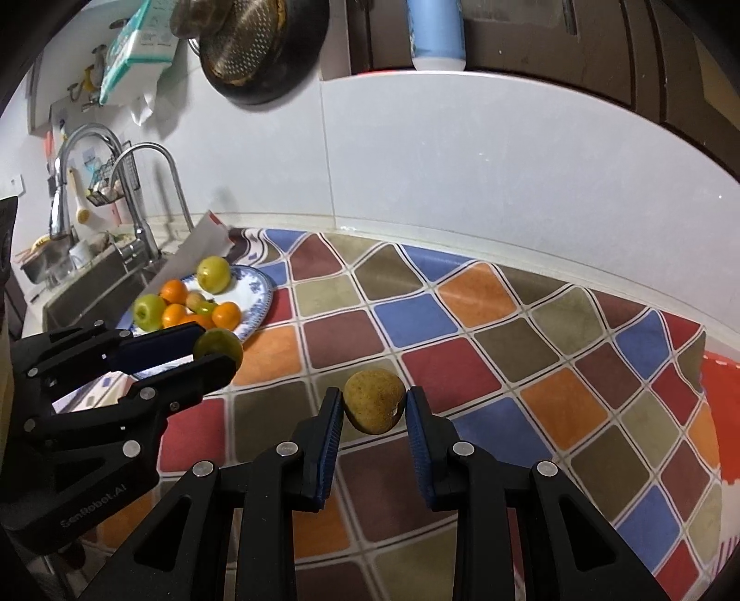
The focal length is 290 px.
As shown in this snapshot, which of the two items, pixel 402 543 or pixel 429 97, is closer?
pixel 402 543

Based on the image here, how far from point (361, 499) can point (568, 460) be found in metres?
0.153

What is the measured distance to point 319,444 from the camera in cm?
8.2

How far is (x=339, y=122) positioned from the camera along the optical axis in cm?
27.4

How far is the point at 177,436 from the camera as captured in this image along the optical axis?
187 mm

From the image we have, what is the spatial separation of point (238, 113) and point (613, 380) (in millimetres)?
578

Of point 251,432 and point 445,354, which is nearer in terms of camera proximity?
point 251,432

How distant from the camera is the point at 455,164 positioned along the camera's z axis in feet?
0.841

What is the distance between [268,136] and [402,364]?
34.8 centimetres

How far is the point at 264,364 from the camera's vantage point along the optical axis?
249mm

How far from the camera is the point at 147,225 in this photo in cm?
47.6

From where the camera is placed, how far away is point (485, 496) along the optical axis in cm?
5.8

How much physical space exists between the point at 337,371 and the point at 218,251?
33.0cm

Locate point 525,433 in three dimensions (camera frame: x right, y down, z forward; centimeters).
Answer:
(11.5, 8.7, 18.2)

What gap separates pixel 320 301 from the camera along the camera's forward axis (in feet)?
1.043

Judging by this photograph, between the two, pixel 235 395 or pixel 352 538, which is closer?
pixel 352 538

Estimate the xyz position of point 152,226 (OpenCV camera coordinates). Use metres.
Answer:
(-0.625, -0.260, 0.594)
